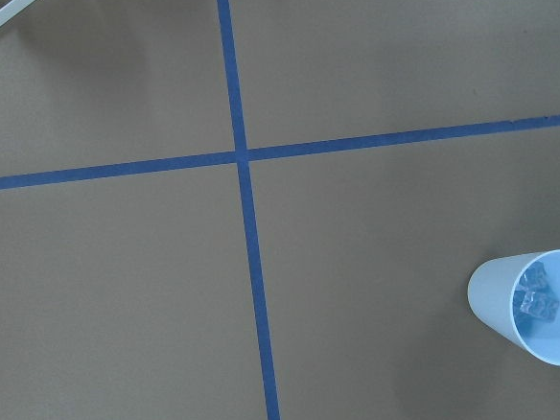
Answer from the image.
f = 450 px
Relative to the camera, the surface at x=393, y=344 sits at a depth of 15 in.
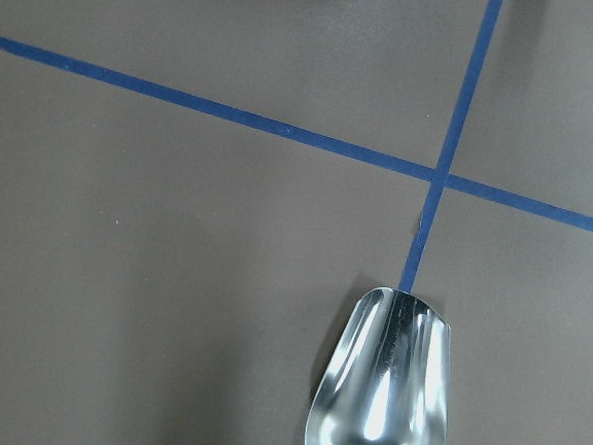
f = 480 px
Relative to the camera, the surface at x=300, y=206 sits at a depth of 14 in.
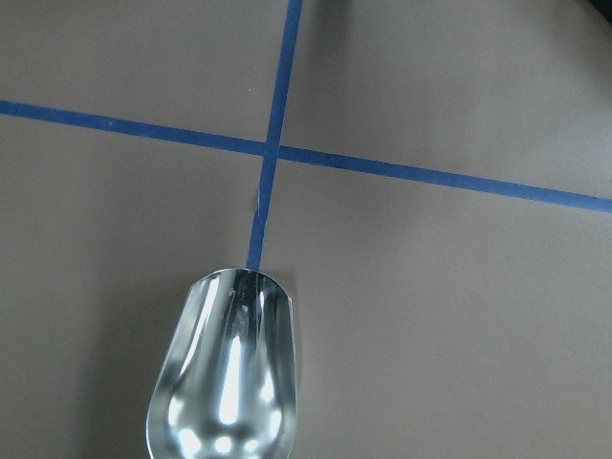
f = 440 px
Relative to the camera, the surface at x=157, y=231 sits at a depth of 13 in.
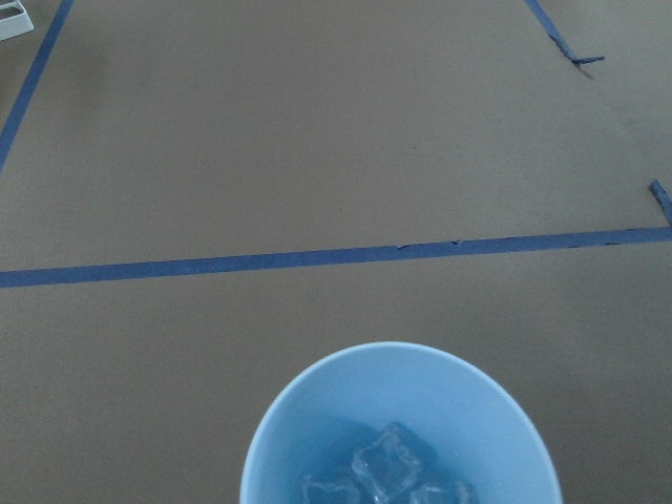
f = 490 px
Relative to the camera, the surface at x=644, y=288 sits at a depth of 10 in.
